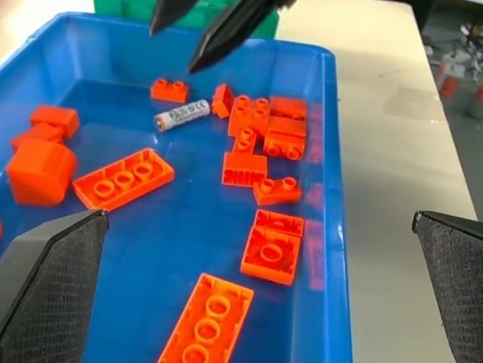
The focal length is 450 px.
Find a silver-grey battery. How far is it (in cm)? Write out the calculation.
Pixel: (169, 120)
Edges: (155, 124), (209, 106)
Size in pixels = sqrt((209 - 155)^2 + (124 - 106)^2) = 57 px
Real size: about 4.5 cm
Depth = focal length * real size / size in pixels = 450 * 4.5 / 57 = 35.5 cm
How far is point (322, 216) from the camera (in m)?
0.220
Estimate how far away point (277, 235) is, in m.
0.258
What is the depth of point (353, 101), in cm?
42.1
